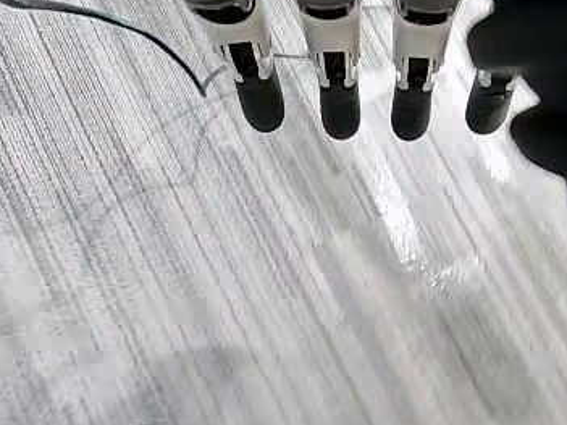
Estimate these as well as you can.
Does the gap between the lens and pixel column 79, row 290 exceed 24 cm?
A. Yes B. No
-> A
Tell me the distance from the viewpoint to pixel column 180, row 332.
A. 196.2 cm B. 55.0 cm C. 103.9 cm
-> B
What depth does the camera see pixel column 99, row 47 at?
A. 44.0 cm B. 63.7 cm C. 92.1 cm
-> B
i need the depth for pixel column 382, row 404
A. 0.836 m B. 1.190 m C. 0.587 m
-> C
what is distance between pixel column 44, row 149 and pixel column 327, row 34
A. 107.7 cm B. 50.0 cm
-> B
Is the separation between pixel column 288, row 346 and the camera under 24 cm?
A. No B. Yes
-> A
